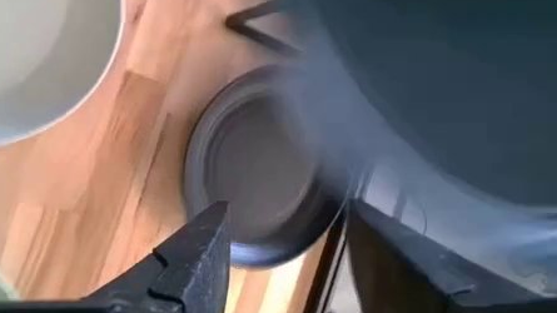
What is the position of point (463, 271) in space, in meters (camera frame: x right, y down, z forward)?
(0.031, 0.019, 0.070)

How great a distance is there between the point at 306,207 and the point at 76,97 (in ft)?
0.84

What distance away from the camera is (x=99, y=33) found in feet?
0.92

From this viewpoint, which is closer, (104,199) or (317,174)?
(104,199)

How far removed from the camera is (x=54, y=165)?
29.6cm

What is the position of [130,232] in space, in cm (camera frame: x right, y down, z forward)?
(-12.7, 6.5, 34.2)

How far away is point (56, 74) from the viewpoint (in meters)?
0.28

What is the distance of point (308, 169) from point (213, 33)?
0.17 m

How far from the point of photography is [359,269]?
96 mm

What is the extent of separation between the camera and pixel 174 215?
36.4 cm

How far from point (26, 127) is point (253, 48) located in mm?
204

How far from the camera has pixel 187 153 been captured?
336mm

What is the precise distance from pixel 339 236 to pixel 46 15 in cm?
36.0

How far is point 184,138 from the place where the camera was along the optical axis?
355mm

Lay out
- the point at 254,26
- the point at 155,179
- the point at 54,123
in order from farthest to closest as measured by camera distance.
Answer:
the point at 254,26
the point at 155,179
the point at 54,123

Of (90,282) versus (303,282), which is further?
(303,282)

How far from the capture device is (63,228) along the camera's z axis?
0.31 m

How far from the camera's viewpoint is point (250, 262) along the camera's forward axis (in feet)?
1.28

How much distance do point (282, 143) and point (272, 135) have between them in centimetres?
1.5

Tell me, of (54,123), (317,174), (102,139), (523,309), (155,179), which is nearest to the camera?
(523,309)

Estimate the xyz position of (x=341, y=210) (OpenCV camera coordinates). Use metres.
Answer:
(0.070, 0.061, 0.466)

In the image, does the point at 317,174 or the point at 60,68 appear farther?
the point at 317,174

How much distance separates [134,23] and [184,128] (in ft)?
0.32
